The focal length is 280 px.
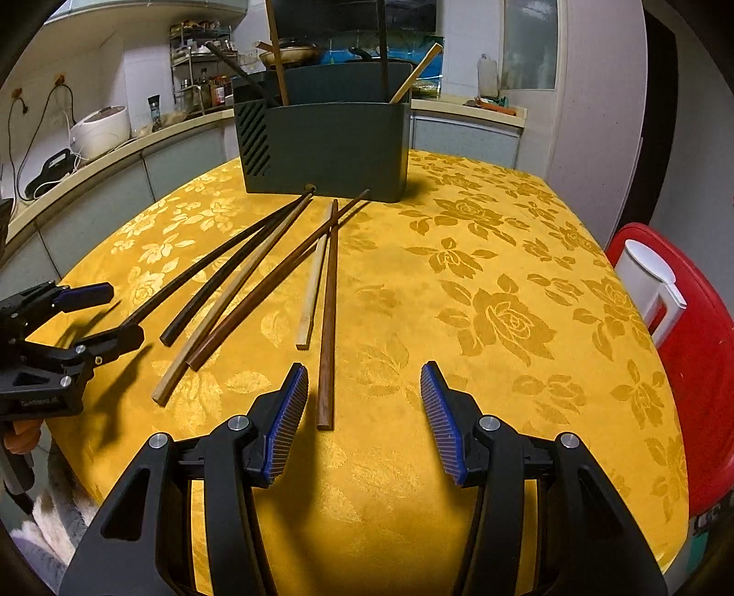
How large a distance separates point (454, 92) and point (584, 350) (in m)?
1.510

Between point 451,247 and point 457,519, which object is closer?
point 457,519

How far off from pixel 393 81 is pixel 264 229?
216 millimetres

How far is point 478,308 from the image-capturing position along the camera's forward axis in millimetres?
180

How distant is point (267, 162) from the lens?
0.308m

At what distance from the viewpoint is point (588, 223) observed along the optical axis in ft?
2.120

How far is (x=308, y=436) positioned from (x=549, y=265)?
24.5 centimetres

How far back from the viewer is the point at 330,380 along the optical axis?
0.448ft

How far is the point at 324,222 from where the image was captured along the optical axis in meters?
0.267

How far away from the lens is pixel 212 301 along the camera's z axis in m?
0.182

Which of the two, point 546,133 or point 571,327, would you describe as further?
point 546,133

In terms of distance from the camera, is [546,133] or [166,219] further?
[546,133]

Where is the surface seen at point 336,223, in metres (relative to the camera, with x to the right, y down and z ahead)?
(-0.027, -0.073, 0.260)

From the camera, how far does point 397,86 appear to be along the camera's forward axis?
9.65 inches

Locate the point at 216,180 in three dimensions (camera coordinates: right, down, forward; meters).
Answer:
(-0.256, -0.210, 0.410)

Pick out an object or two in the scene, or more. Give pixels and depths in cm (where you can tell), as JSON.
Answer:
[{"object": "white pitcher", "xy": [649, 284]}, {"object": "reddish-brown chopstick", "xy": [328, 312], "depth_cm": 17.3}, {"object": "red stool", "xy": [688, 358]}, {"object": "rice cooker", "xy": [99, 131]}, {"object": "kitchen counter", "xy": [138, 142]}]

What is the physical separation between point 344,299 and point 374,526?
0.136m

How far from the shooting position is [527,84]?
26.20 inches
